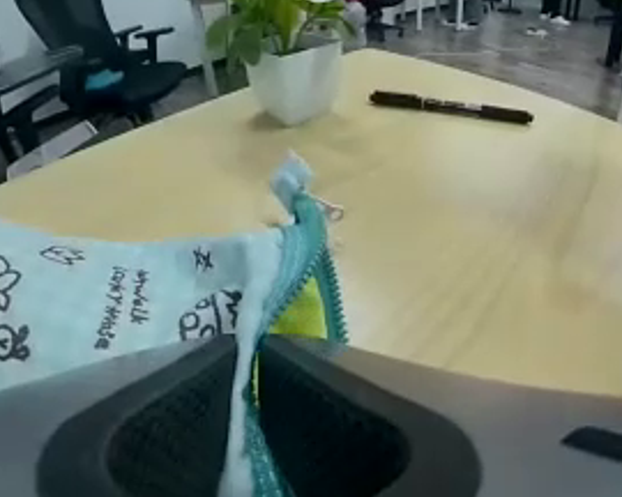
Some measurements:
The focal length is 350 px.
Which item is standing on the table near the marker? A leafy green plant in a white pot is standing on the table near the marker.
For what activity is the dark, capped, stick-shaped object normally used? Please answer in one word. Writing
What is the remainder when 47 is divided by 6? The remainder when 47 is divided by 6 is 5.
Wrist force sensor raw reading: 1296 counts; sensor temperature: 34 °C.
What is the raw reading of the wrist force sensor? The raw reading of the wrist force sensor is 1296 counts.
For the log: distance between the spot at pixel <505, 74> and the black pen at <450, 109>? (Unit: centimeters) 285.9 centimeters
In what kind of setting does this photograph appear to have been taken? The photograph appears to have been taken in an office.
